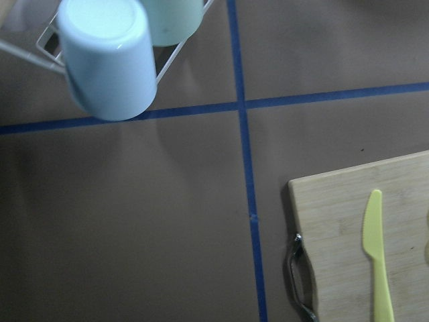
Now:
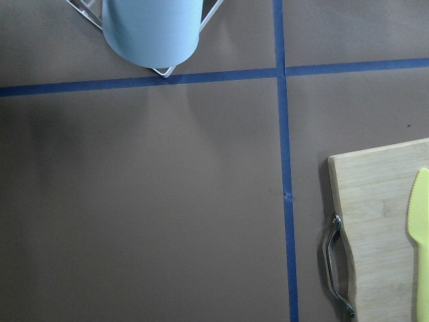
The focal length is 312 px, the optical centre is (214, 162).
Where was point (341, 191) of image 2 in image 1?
[300, 212]
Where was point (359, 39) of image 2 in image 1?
[313, 72]
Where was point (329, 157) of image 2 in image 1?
[289, 181]
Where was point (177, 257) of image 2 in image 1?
[154, 277]
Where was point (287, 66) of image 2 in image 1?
[247, 99]
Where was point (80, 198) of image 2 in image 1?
[63, 227]
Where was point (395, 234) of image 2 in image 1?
[351, 250]
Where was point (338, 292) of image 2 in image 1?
[303, 303]
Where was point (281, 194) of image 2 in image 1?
[247, 215]
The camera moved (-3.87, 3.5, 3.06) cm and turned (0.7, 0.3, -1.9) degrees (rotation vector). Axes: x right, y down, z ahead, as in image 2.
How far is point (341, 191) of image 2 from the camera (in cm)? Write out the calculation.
Same point in image 1: (300, 212)
Lens distortion: small
Corrected for the turn = (300, 212) rotated by (-0.7, -0.3, 1.9) degrees = (297, 219)
Shift in x = 297 - 341 = -44 px
Pixels from centre = 297 - 214 = 83 px
Depth = (focal length * move right - pixels from centre * move ahead) / shift = (312 * (-3.87) - 83 * 3.06) / (-44) = (-1207.44 - 253.98) / (-44) = -1461.42 / (-44) = 33.2 cm
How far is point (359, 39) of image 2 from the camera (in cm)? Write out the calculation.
Same point in image 1: (313, 72)
Lens distortion: small
Corrected for the turn = (313, 72) rotated by (-0.7, -0.3, 1.9) degrees = (314, 80)
Shift in x = 314 - 359 = -45 px
Pixels from centre = 314 - 214 = 100 px
Depth = (focal length * move right - pixels from centre * move ahead) / shift = (312 * (-3.87) - 100 * 3.06) / (-45) = (-1207.44 - 306) / (-45) = -1513.44 / (-45) = 33.6 cm
